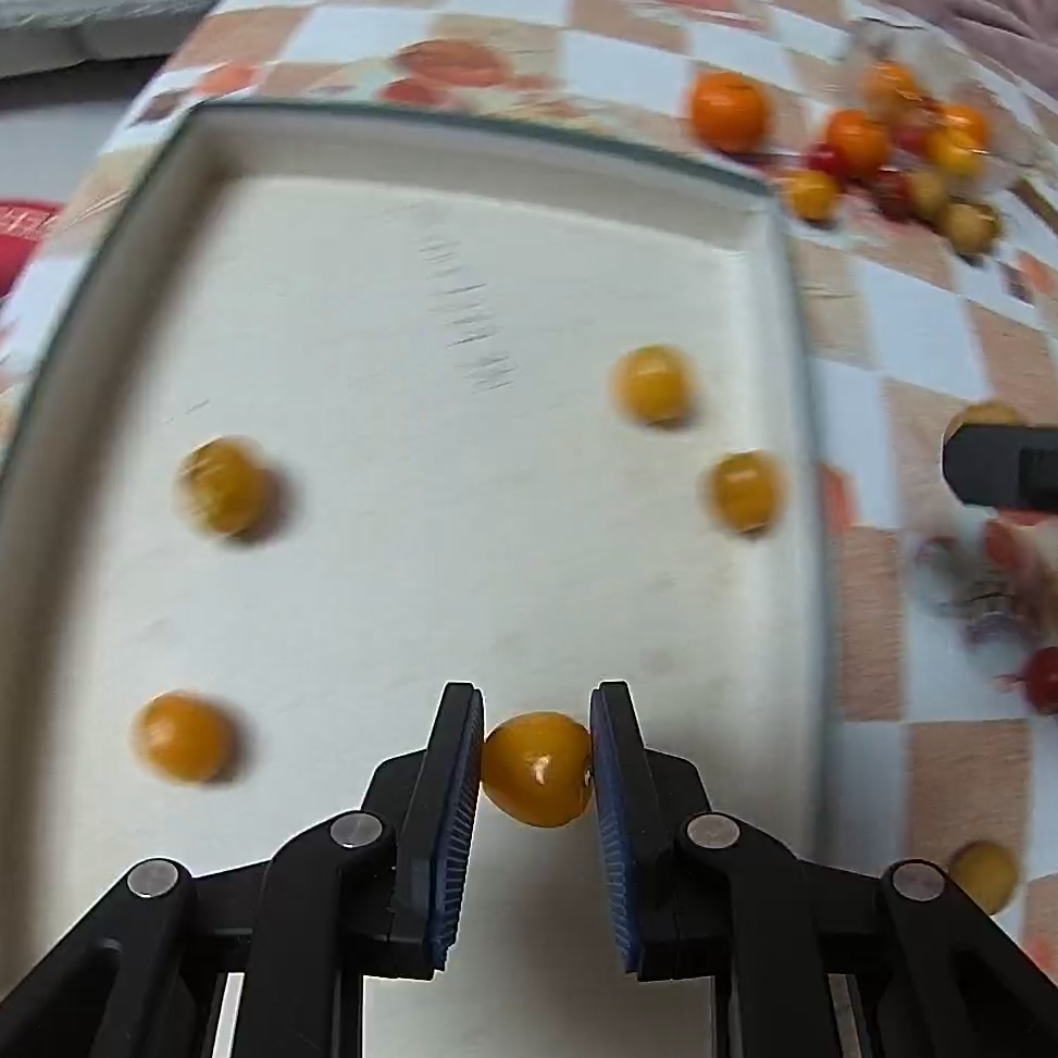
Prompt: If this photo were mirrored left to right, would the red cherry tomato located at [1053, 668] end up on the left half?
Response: yes

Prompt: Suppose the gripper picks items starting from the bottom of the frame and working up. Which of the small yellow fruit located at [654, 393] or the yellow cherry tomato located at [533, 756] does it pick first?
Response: the yellow cherry tomato

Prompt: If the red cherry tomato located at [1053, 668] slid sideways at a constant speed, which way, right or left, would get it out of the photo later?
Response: left

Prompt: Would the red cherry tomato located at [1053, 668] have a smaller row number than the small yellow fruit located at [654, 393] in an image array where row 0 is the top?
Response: no

